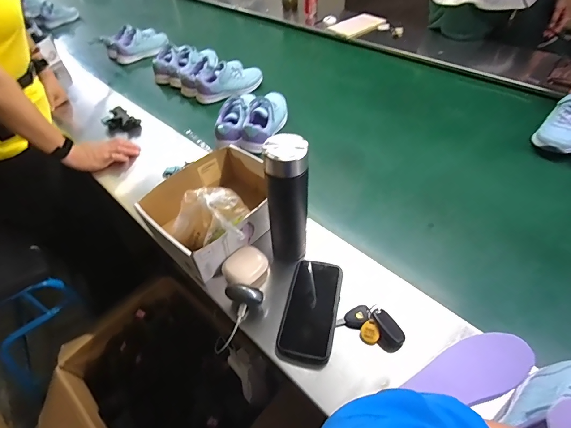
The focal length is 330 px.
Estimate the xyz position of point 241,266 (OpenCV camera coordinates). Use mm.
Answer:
(-77, 89, 559)

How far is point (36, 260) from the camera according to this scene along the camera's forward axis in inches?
33.77

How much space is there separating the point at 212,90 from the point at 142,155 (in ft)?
1.023

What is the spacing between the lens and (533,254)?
2.049 ft

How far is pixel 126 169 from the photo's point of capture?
800 millimetres

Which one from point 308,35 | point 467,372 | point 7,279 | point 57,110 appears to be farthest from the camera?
point 308,35

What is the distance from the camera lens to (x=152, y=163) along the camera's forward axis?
81.0cm

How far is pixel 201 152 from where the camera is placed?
831 millimetres

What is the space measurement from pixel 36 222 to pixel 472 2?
1.478 metres

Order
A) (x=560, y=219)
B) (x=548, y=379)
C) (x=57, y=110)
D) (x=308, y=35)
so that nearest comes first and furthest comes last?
(x=548, y=379) → (x=560, y=219) → (x=57, y=110) → (x=308, y=35)

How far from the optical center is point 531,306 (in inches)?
22.75

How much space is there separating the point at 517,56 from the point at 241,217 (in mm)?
1224

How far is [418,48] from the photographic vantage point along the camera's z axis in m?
1.208

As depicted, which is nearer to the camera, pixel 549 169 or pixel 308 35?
pixel 549 169

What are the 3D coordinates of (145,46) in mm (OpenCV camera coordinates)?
(-542, -645, 1251)

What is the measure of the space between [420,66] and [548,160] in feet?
1.666

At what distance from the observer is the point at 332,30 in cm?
128.8

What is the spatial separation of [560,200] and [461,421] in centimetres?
58.7

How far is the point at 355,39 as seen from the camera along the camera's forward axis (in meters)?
1.236

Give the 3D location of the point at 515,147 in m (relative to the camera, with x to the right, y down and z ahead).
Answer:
(0.531, -0.154, 0.784)

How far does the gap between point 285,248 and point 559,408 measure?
1.262 feet

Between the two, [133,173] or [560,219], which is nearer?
[560,219]

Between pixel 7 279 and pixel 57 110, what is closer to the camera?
pixel 7 279
